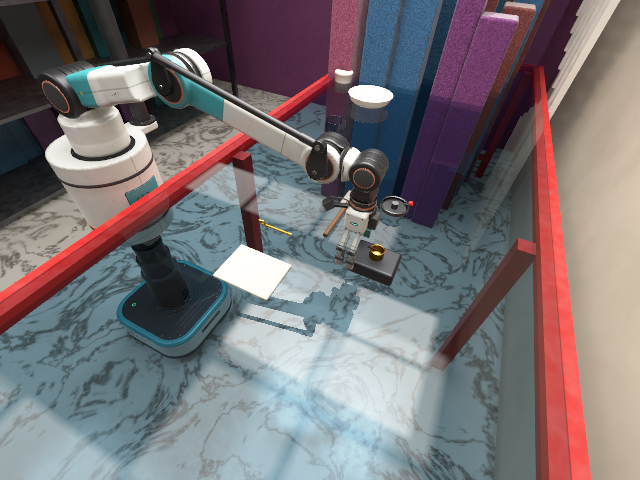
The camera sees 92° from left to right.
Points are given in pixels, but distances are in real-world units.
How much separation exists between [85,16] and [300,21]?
2042 mm

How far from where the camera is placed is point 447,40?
1.648 metres

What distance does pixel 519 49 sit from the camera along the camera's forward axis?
6.317ft

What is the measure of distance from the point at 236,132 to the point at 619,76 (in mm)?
3045

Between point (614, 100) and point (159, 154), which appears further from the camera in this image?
point (159, 154)

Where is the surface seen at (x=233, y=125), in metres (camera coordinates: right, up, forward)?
(-0.195, 0.258, 0.700)

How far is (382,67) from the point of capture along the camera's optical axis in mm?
1839

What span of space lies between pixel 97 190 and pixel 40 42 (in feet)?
8.238

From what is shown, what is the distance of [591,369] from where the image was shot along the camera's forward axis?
39.09 inches

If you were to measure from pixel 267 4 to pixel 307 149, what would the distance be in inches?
150.68

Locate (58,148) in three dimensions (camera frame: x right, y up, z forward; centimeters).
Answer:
(-83.2, 29.1, 98.6)

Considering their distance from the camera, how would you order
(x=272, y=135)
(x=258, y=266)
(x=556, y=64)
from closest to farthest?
(x=272, y=135) < (x=258, y=266) < (x=556, y=64)

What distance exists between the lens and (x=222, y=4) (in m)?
3.260

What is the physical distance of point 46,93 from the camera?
846 mm

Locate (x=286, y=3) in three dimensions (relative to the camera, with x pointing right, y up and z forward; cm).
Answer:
(-37.0, 261.1, 342.3)

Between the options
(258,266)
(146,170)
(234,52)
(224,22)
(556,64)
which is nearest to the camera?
(258,266)

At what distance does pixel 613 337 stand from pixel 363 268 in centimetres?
82.4

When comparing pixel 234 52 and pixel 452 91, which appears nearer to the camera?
pixel 452 91

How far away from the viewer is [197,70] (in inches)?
27.33

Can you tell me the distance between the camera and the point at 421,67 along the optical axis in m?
1.792

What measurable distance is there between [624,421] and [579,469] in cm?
39.3

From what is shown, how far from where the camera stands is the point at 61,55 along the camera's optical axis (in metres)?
2.609
